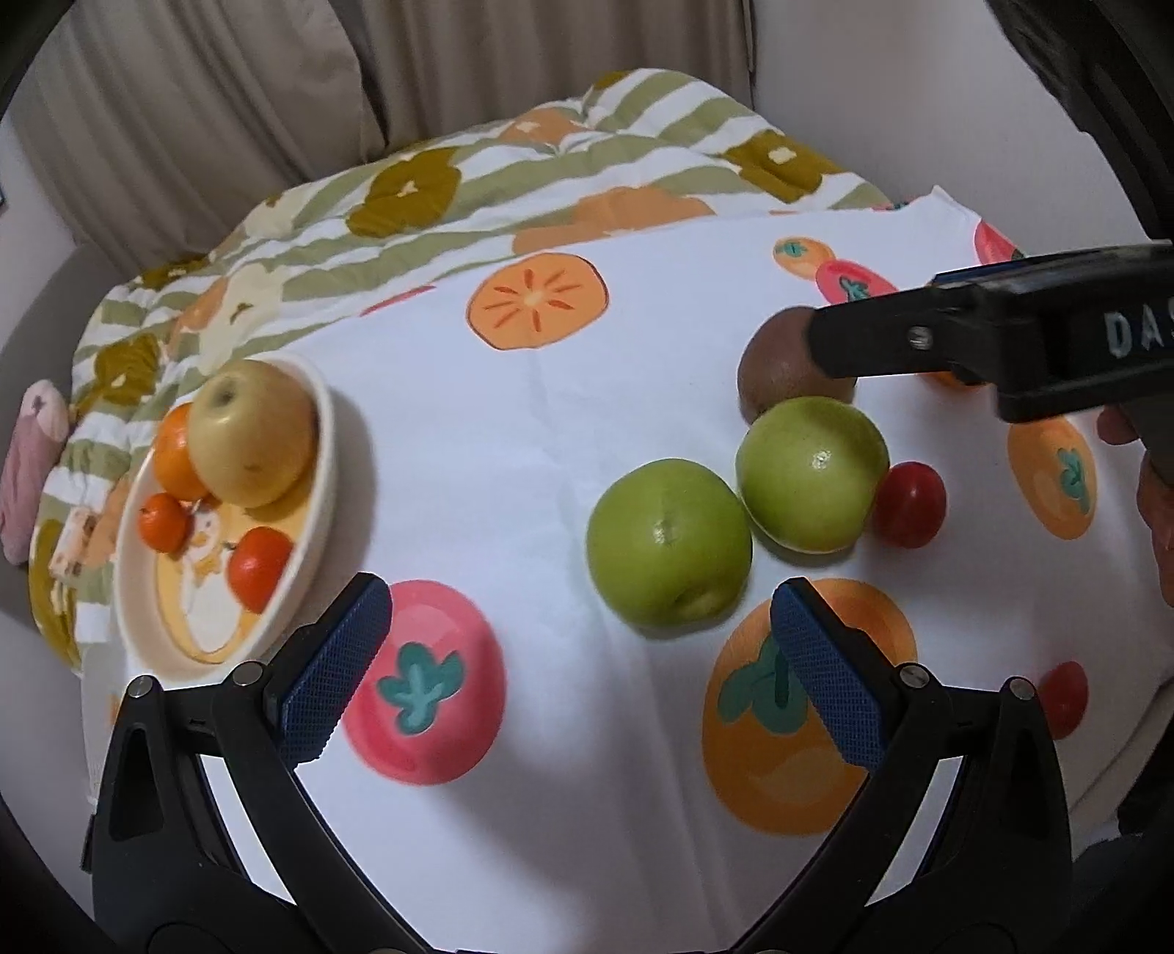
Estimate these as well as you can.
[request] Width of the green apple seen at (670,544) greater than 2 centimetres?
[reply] yes
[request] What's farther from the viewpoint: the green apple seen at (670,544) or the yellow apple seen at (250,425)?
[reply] the yellow apple
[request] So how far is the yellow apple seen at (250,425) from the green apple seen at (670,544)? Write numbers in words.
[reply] eighteen centimetres
